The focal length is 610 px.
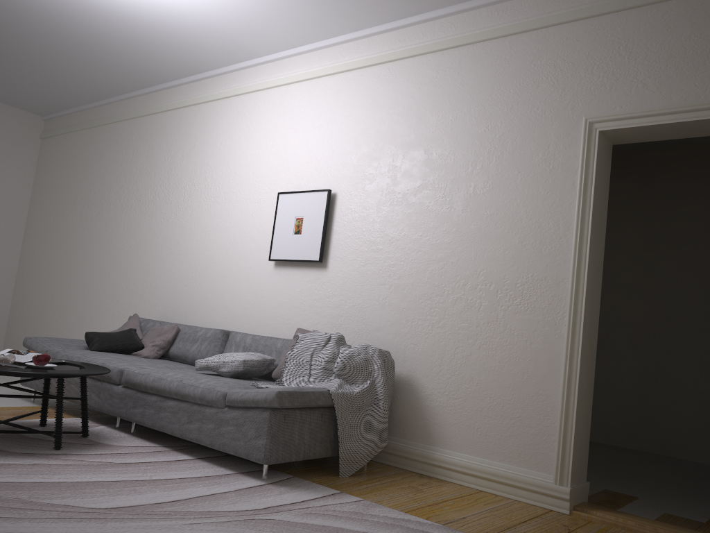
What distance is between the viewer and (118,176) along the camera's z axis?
6846 millimetres

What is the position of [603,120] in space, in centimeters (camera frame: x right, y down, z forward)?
(130, -85, 358)

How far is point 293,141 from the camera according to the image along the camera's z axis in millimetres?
5191

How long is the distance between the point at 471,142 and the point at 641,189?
342 cm

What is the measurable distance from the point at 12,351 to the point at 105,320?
2771 millimetres

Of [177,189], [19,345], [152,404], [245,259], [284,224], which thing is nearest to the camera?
[152,404]

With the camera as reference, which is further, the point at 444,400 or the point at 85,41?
the point at 85,41

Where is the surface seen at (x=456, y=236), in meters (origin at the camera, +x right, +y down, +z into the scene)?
(0.51, -0.20, 4.08)

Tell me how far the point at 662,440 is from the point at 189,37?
19.4ft

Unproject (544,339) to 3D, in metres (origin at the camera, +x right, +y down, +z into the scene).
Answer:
(0.97, 0.42, 3.60)

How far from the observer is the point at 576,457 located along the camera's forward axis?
3.45 m

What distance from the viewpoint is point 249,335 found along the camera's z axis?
185 inches

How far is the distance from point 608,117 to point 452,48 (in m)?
1.32

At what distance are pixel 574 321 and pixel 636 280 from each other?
138 inches

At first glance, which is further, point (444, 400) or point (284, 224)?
point (284, 224)

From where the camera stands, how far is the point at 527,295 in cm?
371

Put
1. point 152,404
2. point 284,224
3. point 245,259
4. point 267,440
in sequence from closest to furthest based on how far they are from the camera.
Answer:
point 267,440, point 152,404, point 284,224, point 245,259

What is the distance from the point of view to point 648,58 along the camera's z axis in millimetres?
3496

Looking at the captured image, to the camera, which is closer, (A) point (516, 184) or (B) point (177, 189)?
(A) point (516, 184)

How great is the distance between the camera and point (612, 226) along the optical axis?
683 cm

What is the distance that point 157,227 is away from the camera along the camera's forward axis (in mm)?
6225

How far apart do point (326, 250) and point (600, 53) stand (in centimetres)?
234

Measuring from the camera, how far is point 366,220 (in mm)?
4568
